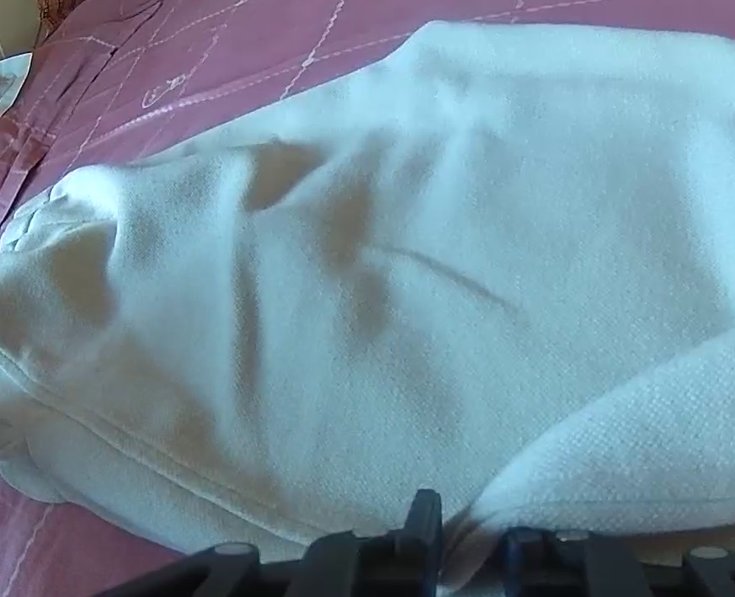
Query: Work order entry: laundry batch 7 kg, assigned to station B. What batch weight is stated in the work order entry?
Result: The stated batch weight is 7 kg.
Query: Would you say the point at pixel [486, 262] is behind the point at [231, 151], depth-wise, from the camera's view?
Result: no
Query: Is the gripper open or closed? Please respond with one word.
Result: Closed
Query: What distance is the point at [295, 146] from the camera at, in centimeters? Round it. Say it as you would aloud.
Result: thirty-one centimetres
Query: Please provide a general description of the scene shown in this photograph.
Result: A pale, off-white piece of fabric that appears to be a garment lies across a pinkish-purple cover decorated with light stitched or printed lines. Black gripper parts are visible along the bottom edge, where part of the pale fabric is bunched and raised. Soft light falls on the fabric and reveals several creases and shadows.
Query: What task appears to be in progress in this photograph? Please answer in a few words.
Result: Folding or handling fabric
